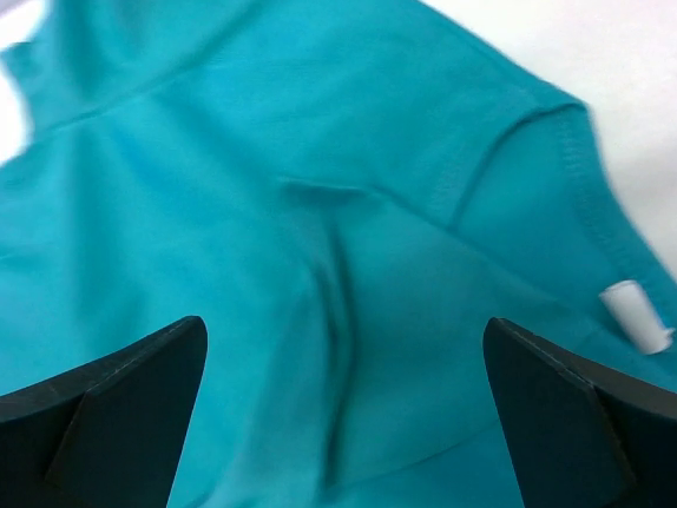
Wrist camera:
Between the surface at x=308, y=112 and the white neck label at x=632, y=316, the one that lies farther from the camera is the surface at x=308, y=112.
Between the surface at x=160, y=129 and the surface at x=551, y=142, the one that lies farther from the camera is the surface at x=160, y=129.
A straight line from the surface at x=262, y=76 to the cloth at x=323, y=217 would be seventy-three millimetres long.
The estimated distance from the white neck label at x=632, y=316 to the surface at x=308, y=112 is one hundred fifty-four millimetres.
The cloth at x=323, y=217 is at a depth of two hundred one millimetres.
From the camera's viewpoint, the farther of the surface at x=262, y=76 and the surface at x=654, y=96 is the surface at x=262, y=76.
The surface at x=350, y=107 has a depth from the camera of two hundred three millimetres.
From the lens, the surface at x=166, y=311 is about two hundred sixteen millimetres away.
